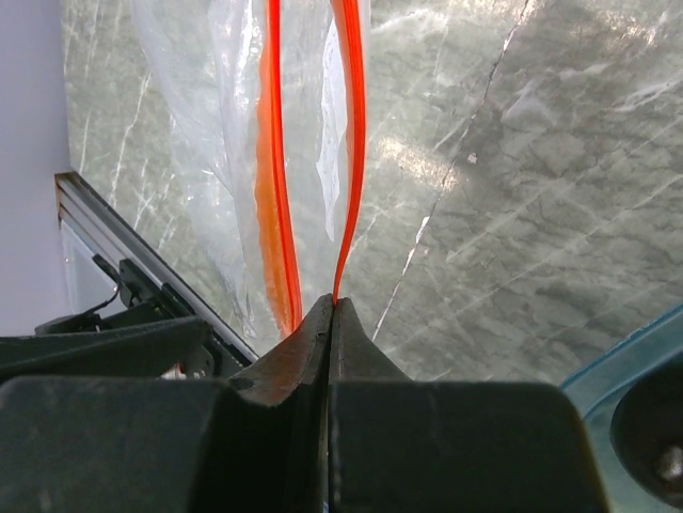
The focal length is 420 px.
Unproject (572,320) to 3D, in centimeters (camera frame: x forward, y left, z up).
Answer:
(21.0, -11.3, -3.3)

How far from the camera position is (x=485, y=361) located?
248 mm

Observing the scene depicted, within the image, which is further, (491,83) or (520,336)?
(520,336)

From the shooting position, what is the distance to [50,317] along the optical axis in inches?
28.42

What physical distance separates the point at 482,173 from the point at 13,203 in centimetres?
64.8

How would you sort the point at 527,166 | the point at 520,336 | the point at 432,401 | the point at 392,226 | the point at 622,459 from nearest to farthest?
the point at 432,401 → the point at 622,459 → the point at 527,166 → the point at 520,336 → the point at 392,226

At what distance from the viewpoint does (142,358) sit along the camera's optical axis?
171 mm

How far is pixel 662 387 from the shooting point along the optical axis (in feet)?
0.53

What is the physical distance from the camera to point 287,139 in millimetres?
299

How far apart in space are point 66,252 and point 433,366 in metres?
0.64

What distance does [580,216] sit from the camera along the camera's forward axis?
0.642ft

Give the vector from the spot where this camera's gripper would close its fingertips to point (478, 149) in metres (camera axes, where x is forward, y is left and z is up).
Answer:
(0.068, -0.072, 0.073)

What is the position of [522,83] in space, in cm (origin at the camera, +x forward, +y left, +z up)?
(19.6, -8.1, 8.0)

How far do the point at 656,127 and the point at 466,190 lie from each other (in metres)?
0.09

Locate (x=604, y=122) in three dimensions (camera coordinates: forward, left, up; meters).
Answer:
(0.180, -0.110, 0.057)

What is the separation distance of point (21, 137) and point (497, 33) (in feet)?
1.99

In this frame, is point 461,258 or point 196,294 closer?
point 461,258

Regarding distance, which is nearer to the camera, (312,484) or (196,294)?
(312,484)

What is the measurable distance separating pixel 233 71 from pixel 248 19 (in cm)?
3.9

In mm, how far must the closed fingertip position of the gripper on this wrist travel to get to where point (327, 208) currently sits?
160

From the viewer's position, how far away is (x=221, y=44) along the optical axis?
0.32 meters

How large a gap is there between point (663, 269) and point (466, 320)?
0.330 feet

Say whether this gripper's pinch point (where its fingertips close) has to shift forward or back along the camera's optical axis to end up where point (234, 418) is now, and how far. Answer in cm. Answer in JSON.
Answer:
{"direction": "back", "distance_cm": 11.1}

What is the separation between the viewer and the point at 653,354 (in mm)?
125

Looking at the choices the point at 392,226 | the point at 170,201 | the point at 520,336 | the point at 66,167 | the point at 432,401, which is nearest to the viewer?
the point at 432,401

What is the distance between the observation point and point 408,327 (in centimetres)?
27.7

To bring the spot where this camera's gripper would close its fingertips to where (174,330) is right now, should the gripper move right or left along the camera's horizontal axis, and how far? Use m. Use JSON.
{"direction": "left", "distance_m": 0.069}
